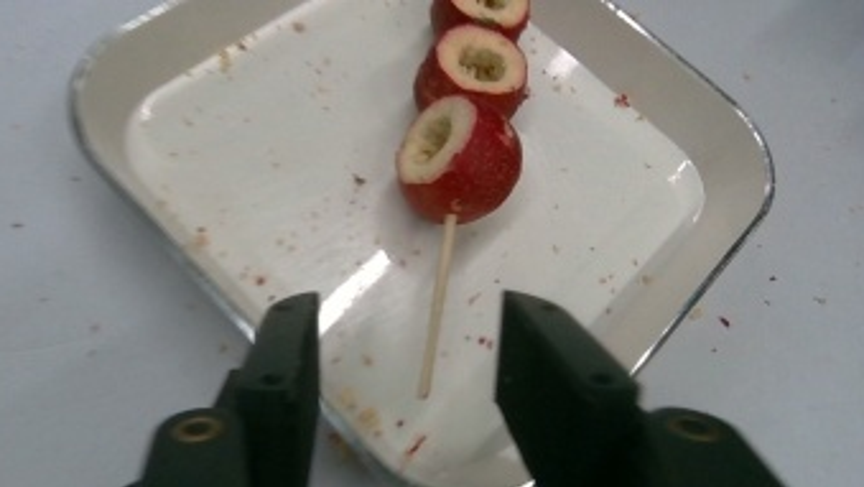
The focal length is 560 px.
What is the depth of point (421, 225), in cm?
15.0
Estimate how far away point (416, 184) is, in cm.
13.3
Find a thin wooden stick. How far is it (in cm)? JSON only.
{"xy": [452, 218], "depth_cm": 13.4}
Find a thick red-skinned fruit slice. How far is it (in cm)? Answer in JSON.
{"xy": [457, 154], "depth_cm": 12.8}
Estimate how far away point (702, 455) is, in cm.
6.2
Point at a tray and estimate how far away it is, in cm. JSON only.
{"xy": [240, 98], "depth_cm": 15.8}
